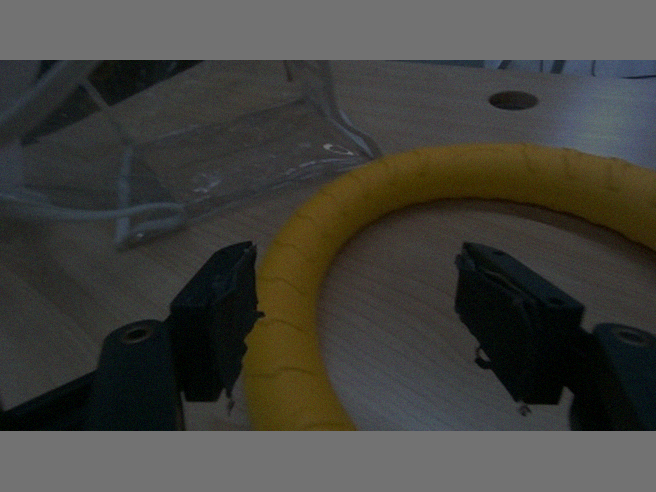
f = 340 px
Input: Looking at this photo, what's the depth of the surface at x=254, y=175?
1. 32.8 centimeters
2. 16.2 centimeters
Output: 1. 32.8 centimeters
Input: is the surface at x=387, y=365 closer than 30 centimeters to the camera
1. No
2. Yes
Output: 2. Yes
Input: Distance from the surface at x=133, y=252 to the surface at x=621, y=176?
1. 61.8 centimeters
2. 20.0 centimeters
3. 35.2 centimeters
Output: 3. 35.2 centimeters
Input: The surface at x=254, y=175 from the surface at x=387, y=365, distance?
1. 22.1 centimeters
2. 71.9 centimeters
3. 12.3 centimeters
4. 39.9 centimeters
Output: 1. 22.1 centimeters
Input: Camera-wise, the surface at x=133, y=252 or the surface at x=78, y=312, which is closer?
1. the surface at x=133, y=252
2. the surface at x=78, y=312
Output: 2. the surface at x=78, y=312
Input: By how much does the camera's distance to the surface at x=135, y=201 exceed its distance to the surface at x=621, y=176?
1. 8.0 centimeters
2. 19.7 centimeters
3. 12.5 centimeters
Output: 3. 12.5 centimeters
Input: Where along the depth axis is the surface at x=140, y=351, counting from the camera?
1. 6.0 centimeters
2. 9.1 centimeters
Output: 1. 6.0 centimeters
